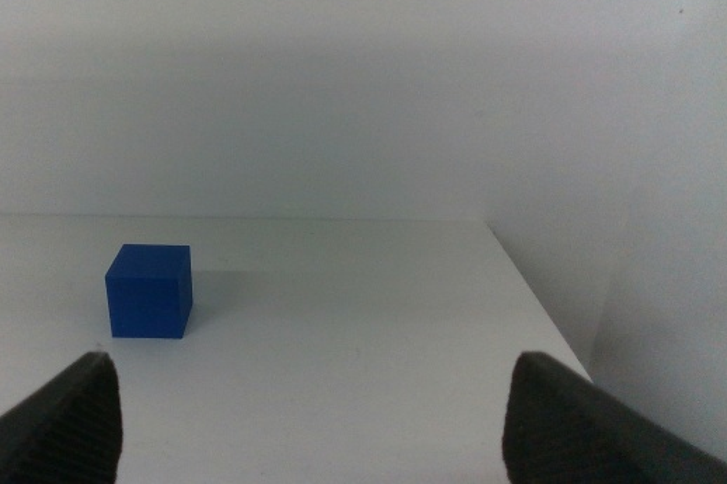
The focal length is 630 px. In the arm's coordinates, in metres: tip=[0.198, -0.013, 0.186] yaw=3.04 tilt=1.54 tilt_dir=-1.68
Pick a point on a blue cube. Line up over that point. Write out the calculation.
Blue cube: at (148, 291)
Spot straight below the gripper: below the picture
Error right in the picture ≈ -0.096 m
Error up in the picture ≈ 0.293 m
Picture right, in the arm's axes = (cos(yaw), sin(yaw)) = (cos(3.04), sin(3.04)) = (-0.995, 0.101)
Picture up, in the arm's axes = (-sin(yaw), cos(yaw)) = (-0.101, -0.995)
Move = error right × picture right + error up × picture up = -0.096 × (-0.995, 0.101) + 0.293 × (-0.101, -0.995) = (0.066, -0.301) m
New position = tip + move = (0.198, -0.013) + (0.066, -0.301) = (0.264, -0.314) m
Distance to move = √(0.066² + (-0.301)²) = 0.308 m
Lined up to begin with (within 0.02 m)? 0.308 ≥ 0.02, so no
